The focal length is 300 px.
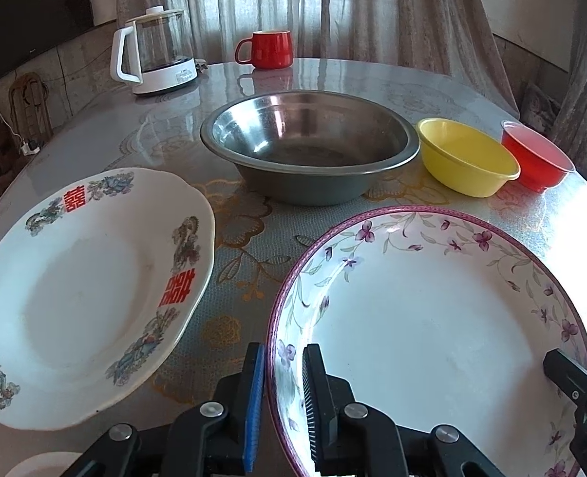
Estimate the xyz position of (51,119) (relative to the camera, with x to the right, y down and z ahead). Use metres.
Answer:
(-1.651, -0.900, 1.452)

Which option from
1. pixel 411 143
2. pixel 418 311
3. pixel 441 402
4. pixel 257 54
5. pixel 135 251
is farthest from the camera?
pixel 257 54

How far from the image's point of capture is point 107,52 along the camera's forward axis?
1.308 metres

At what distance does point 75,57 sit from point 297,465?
7.227 feet

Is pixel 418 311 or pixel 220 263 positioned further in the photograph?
pixel 220 263

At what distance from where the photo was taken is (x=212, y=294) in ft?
0.561

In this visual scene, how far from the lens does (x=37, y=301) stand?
14.9 centimetres

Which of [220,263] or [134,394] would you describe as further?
[220,263]

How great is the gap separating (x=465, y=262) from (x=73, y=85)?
7.258ft

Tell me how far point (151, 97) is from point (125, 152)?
0.234 m

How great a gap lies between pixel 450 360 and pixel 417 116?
1.227 ft

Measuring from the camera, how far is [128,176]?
20.3 cm

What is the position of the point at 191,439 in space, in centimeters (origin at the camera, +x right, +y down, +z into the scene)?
(-2.5, 4.8, 5.7)

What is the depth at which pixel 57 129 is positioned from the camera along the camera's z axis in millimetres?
1490

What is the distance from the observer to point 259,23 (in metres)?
1.346

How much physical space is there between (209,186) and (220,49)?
160.4 cm

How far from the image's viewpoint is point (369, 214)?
0.180 meters

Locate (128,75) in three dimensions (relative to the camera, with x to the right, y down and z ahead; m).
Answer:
(-0.283, -0.298, 0.412)

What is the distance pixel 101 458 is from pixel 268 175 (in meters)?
0.174

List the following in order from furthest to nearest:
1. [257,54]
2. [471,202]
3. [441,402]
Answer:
[257,54] → [471,202] → [441,402]

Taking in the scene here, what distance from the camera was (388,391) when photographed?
12.5 cm

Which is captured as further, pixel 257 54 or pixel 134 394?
pixel 257 54

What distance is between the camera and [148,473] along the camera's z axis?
0.052 meters
